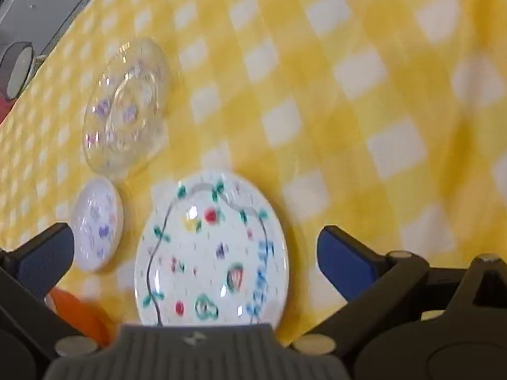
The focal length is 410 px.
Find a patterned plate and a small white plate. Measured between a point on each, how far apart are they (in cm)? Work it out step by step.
Patterned plate: pixel (213, 251), depth ≈ 28.0 cm
Small white plate: pixel (99, 214), depth ≈ 40.5 cm
Difference in the image plane ≈ 11.2 cm
Depth difference = 40.5 - 28.0 = 12.5 cm
Total distance = √(difference in the image plane² + depth difference²) = √(11.2² + 12.5²) = 16.8 cm
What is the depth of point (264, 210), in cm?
25.0
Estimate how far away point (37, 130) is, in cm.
62.8
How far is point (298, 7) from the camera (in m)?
0.290
